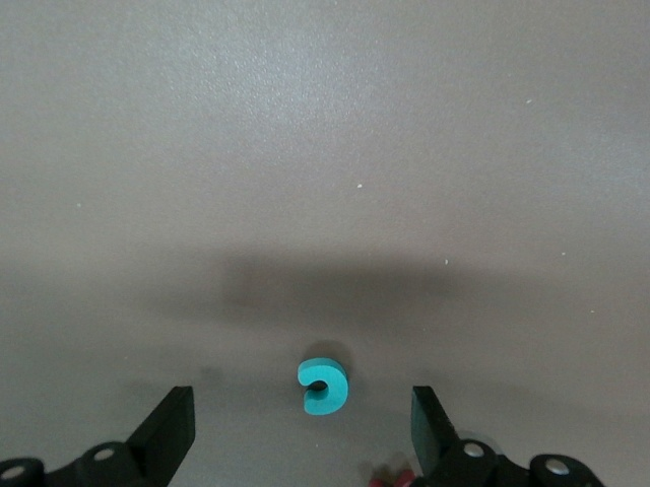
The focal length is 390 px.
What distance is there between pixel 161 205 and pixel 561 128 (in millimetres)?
172

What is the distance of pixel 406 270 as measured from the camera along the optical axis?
17.5cm

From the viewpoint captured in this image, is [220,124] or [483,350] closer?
[220,124]

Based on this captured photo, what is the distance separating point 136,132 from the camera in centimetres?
16.1

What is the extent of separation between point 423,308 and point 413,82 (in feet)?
0.320

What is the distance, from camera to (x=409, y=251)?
0.569 ft

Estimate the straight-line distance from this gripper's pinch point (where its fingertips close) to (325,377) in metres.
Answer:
0.016

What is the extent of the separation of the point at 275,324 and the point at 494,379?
0.107 meters

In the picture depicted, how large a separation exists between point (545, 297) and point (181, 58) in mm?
188

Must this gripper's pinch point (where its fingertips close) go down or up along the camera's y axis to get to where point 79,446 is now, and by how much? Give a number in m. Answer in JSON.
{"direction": "down", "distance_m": 0.032}

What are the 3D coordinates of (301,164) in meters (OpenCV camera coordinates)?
(-0.011, -0.035, 0.165)

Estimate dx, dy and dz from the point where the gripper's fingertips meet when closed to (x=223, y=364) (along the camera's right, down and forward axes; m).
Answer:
(-0.037, -0.009, 0.016)

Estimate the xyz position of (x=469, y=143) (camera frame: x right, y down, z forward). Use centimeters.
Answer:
(6.0, -4.4, 16.6)

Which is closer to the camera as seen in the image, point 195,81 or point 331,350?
point 195,81

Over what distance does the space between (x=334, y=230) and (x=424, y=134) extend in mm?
55

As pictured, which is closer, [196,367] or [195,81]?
[195,81]

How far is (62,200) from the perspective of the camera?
16.4cm

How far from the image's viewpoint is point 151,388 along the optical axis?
0.181 m

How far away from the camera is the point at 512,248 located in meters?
0.175

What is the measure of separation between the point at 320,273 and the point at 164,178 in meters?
0.078

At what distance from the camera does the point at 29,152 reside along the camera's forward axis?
0.527ft

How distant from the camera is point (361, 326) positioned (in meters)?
0.179

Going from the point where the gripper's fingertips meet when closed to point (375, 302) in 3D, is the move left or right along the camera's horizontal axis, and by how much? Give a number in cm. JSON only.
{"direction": "right", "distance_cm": 3.1}

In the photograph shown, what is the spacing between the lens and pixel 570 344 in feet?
0.604

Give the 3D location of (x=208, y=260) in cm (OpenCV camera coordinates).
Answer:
(-5.2, 0.5, 17.1)
